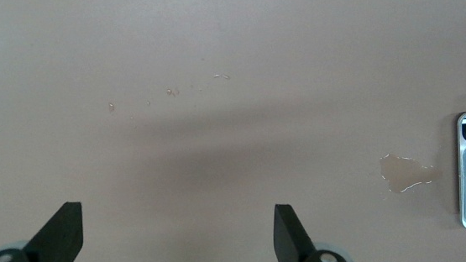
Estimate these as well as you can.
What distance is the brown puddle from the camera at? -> 54.8 cm
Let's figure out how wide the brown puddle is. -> 5.4 cm
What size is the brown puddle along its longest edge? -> 8.7 cm
